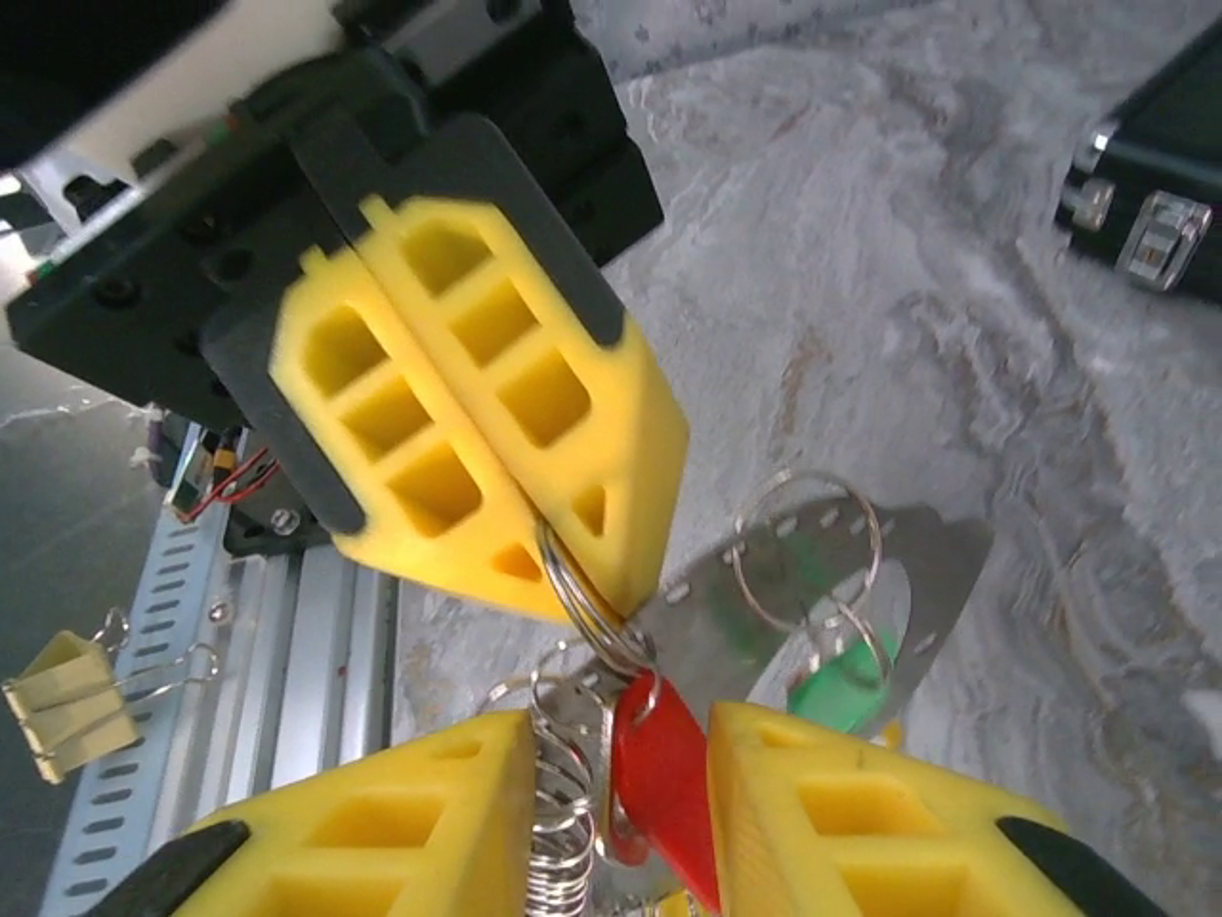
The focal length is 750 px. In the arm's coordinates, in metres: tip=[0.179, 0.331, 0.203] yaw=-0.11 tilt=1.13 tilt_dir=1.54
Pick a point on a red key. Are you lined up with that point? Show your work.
Red key: pixel (659, 765)
Spot straight below the gripper: (638, 772)
Error right in the picture ≈ 0.003 m
Error up in the picture ≈ 0.001 m
Picture right, in the arm's axes = (cos(yaw), sin(yaw)) = (cos(-0.11), sin(-0.11)) = (0.994, -0.110)
Picture up, in the arm's axes = (-sin(yaw), cos(yaw)) = (0.110, 0.994)
Move = error right · picture right + error up · picture up = 0.003 · (0.994, -0.110) + 0.001 · (0.110, 0.994) = (0.003, 0.001) m
Goal = tip + move = (0.179, 0.331) + (0.003, 0.001) = (0.182, 0.332) m
Length of the move = √(0.003² + 0.001²) = 0.003 m
Lined up (within 0.02 m)? 0.003 < 0.02, so yes
